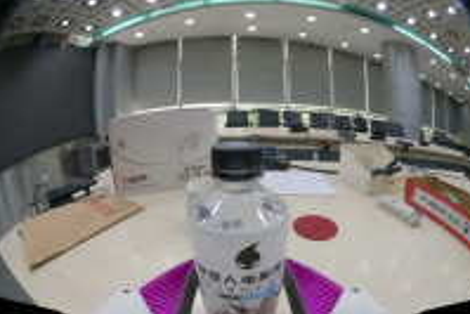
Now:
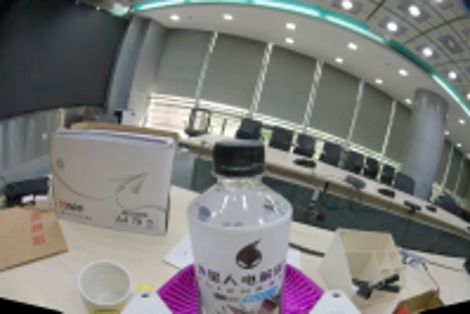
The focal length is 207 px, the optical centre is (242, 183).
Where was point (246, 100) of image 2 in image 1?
[226, 94]
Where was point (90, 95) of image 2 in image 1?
[79, 127]
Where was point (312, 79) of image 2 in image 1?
[282, 58]
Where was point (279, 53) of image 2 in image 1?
[245, 42]
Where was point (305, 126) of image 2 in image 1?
[287, 103]
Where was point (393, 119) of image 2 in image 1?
[367, 76]
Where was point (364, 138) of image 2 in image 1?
[346, 100]
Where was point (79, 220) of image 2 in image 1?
[143, 190]
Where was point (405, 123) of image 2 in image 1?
[379, 77]
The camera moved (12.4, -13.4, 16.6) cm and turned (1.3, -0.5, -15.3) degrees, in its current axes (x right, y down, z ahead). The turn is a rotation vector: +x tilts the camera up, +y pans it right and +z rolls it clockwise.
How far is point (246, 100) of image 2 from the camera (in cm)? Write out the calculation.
Same point in image 1: (226, 94)
Lens distortion: too large to triangulate
Depth by eye ≈ 467.0 cm
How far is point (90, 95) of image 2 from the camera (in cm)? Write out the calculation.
Same point in image 1: (79, 127)
Lens distortion: too large to triangulate
Depth by eye ≈ 301.1 cm
